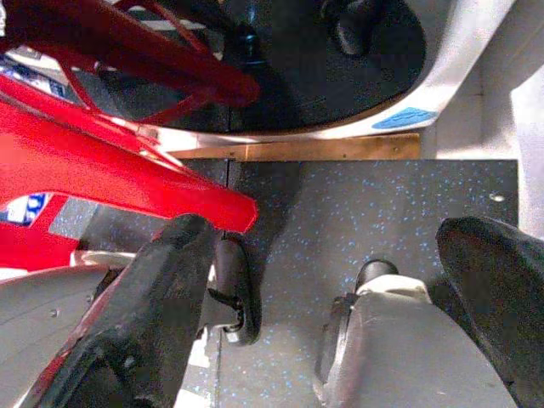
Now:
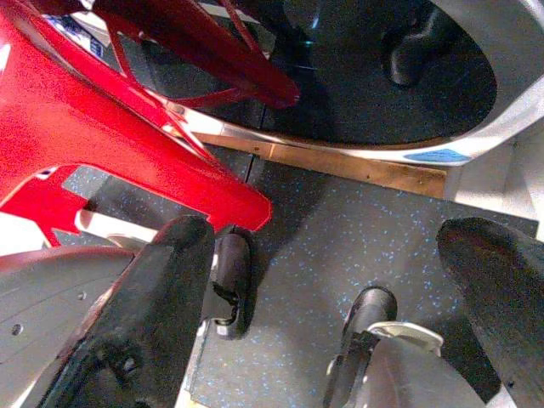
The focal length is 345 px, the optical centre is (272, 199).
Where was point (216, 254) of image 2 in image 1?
[212, 264]
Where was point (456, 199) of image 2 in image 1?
[436, 157]
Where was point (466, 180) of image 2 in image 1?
[441, 137]
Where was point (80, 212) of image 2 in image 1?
[73, 252]
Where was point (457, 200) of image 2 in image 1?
[437, 157]
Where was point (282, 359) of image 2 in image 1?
[299, 354]
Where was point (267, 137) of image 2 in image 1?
[239, 139]
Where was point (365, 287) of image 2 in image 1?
[364, 263]
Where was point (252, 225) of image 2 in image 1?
[241, 227]
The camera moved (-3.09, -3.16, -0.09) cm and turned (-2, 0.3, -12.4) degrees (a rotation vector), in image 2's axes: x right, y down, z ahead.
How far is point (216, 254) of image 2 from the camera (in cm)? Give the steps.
Match in image 1: (212, 264)
Lens distortion: small
Without the rotation = (212, 264) rotated by (2, -0.3, 12.4) degrees = (199, 237)
Parallax in x = 199 - 216 = -17 px
Pixels from centre = 199 - 272 = -73 px
Depth = (focal length * move right - pixels from centre * move ahead) / parallax = (345 * (-3.09) - (-73) * (-0.09)) / (-17) = (-1066.05 - 6.57) / (-17) = -1072.62 / (-17) = 63.1 cm
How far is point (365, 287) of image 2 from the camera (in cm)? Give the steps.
Match in image 1: (364, 263)
Lens distortion: small
Without the rotation = (364, 263) rotated by (2, -0.3, 12.4) degrees = (347, 269)
Parallax in x = 347 - 365 = -18 px
Pixels from centre = 347 - 272 = 75 px
Depth = (focal length * move right - pixels from centre * move ahead) / parallax = (345 * (-3.09) - 75 * (-0.09)) / (-18) = (-1066.05 - (-6.75)) / (-18) = -1059.3 / (-18) = 58.8 cm
